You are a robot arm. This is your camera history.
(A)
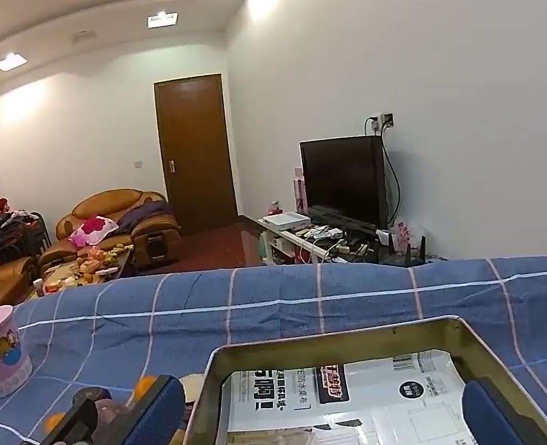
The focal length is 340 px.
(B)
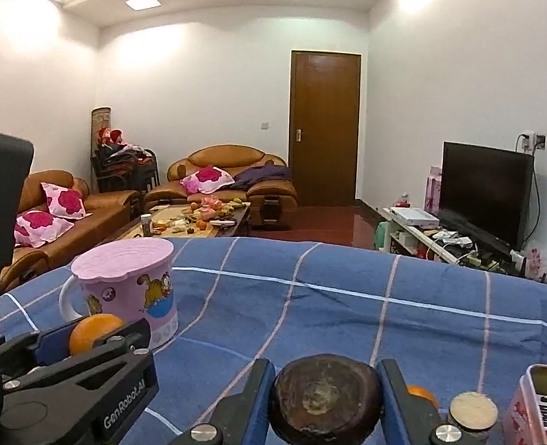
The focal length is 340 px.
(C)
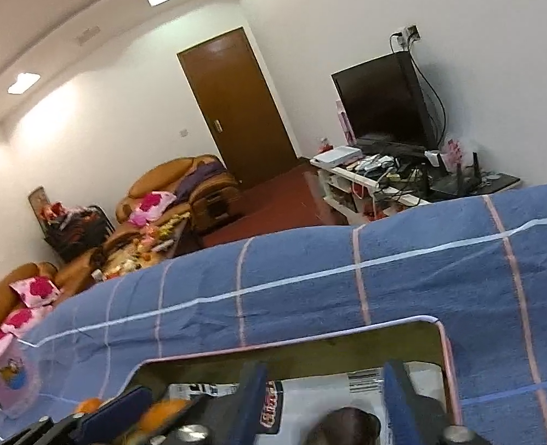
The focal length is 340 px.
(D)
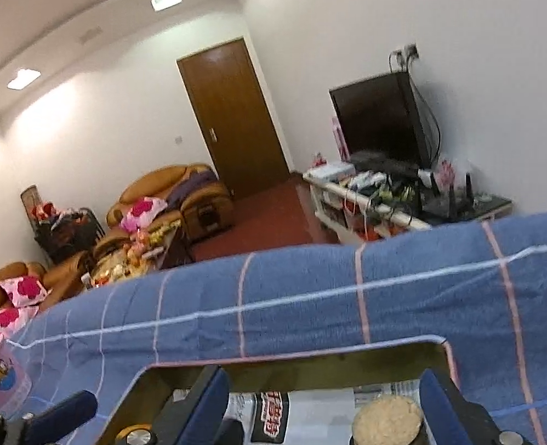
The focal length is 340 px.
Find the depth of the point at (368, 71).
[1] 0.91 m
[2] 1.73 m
2

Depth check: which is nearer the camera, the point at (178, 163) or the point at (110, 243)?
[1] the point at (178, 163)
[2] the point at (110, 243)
2

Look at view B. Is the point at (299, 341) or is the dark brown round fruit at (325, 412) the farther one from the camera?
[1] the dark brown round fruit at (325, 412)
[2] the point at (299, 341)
2

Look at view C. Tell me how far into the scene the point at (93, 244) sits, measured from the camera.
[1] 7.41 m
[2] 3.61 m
2

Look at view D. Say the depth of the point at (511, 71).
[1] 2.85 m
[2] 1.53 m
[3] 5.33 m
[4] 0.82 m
4

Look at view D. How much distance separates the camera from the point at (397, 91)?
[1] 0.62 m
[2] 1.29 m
2

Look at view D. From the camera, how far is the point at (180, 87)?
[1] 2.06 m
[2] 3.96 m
2

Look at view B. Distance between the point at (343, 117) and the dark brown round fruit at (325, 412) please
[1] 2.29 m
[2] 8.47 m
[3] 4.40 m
3

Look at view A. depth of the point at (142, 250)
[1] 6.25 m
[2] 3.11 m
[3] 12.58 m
2

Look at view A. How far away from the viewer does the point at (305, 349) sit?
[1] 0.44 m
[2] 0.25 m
2

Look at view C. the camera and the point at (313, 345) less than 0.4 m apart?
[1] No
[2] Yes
2

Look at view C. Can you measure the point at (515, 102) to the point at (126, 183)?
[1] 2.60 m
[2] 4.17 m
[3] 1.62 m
2

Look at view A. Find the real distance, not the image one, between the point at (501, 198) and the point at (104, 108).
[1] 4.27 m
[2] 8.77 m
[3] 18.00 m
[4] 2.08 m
1

